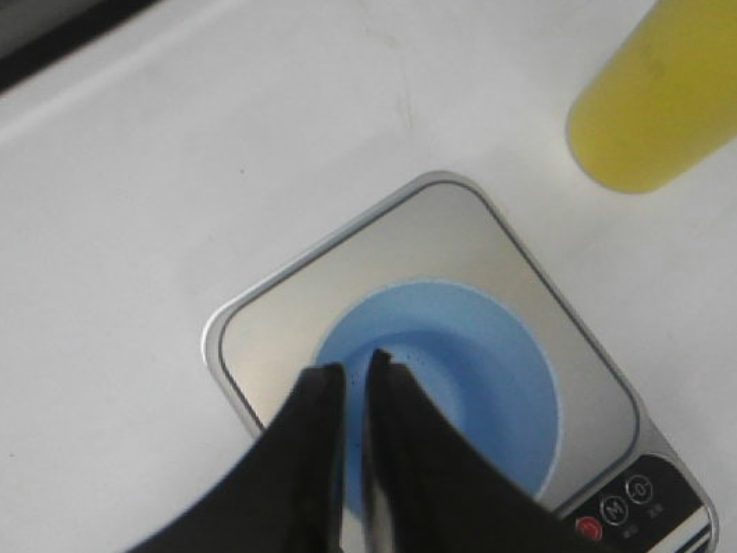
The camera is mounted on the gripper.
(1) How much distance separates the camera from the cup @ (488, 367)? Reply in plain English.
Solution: Relative to the camera, the cup @ (488, 367) sits at a depth of 221 mm.
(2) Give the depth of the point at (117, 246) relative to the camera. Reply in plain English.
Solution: The point at (117, 246) is at a depth of 318 mm.
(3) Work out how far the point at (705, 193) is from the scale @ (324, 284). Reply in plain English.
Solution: The straight-line distance between the point at (705, 193) and the scale @ (324, 284) is 201 mm.
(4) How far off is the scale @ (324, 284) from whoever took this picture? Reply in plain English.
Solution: Measured from the camera, the scale @ (324, 284) is 284 mm away.
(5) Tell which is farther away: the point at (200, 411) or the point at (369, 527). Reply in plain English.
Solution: Of the two, the point at (200, 411) and the point at (369, 527), the farther is the point at (200, 411).
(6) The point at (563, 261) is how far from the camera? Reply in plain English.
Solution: The camera's distance to the point at (563, 261) comes out to 332 mm.
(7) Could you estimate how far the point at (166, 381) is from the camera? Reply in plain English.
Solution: Measured from the camera, the point at (166, 381) is 307 mm away.
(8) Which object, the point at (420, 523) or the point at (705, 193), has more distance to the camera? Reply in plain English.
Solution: Of the pair the point at (420, 523) and the point at (705, 193), the one farther out is the point at (705, 193).
